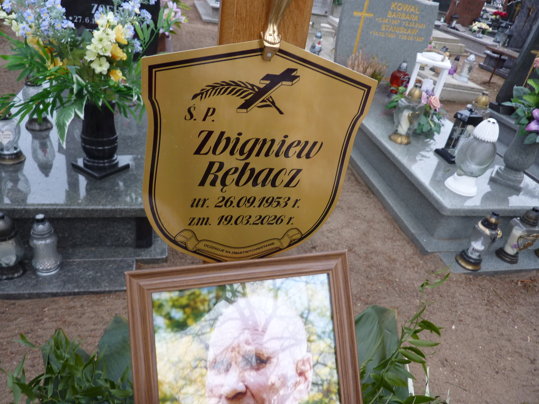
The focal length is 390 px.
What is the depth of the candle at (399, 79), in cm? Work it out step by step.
Edge pixels: (405, 60), (393, 94)
Actual span: about 30.4 cm
Span in pixels = sqrt((405 - 393)^2 + (94 - 60)^2) = 36 px
Depth = focal length * actual span / span in pixels = 390 * 30.4 / 36 = 329.3 cm
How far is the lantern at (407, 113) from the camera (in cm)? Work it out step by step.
Edge pixels: (420, 84), (392, 141)
Actual span: about 37.8 cm
Span in pixels = sqrt((420 - 392)^2 + (141 - 84)^2) = 64 px
Depth = focal length * actual span / span in pixels = 390 * 37.8 / 64 = 230.3 cm
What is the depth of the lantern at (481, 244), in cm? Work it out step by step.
Edge pixels: (498, 213), (463, 267)
Actual span: about 28.6 cm
Span in pixels = sqrt((498 - 463)^2 + (267 - 213)^2) = 64 px
Depth = focal length * actual span / span in pixels = 390 * 28.6 / 64 = 174.3 cm
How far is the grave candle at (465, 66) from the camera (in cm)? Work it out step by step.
Edge pixels: (473, 54), (461, 81)
Actual span: about 35.9 cm
Span in pixels = sqrt((473 - 461)^2 + (81 - 54)^2) = 30 px
Depth = focal length * actual span / span in pixels = 390 * 35.9 / 30 = 466.7 cm
